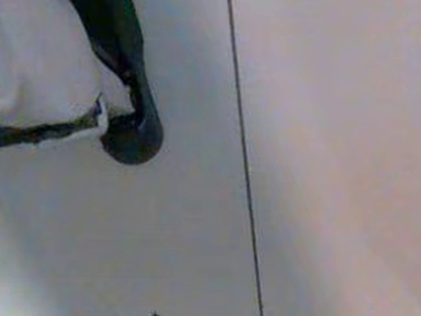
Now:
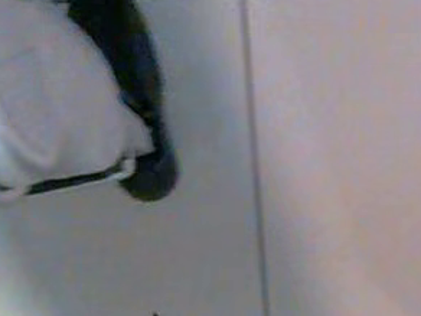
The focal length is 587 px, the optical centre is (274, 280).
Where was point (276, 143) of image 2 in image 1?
[262, 102]
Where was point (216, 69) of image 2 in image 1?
[199, 26]
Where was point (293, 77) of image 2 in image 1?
[278, 32]
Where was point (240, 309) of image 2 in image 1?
[230, 274]
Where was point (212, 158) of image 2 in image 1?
[197, 118]
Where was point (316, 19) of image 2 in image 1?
out of view
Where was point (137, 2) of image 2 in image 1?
out of view
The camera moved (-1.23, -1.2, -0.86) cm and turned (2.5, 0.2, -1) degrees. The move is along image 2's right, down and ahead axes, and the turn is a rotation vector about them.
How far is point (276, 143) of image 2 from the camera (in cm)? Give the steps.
In image 1: (262, 102)
Lens distortion: small
Without the rotation = (262, 102) rotated by (-2.5, -0.2, 1) degrees = (263, 129)
Disparity in y = 129 - 143 = -14 px
Pixels from centre = 129 - 280 = -151 px
Depth = (focal length · move down - pixels from centre · move ahead) / disparity = (587 · (-1.2) - (-151) · (-0.86)) / (-14) = (-704.4 - 129.86) / (-14) = -834.26 / (-14) = 59.6 cm
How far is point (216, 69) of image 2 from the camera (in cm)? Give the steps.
In image 1: (199, 26)
Lens distortion: small
Without the rotation = (199, 26) rotated by (-2.5, -0.2, 1) degrees = (202, 55)
Disparity in x = 202 - 216 = -14 px
Pixels from centre = 202 - 274 = -72 px
Depth = (focal length · move right - pixels from centre · move ahead) / disparity = (587 · (-1.23) - (-72) · (-0.86)) / (-14) = (-722.01 - 61.92) / (-14) = -783.93 / (-14) = 56.0 cm
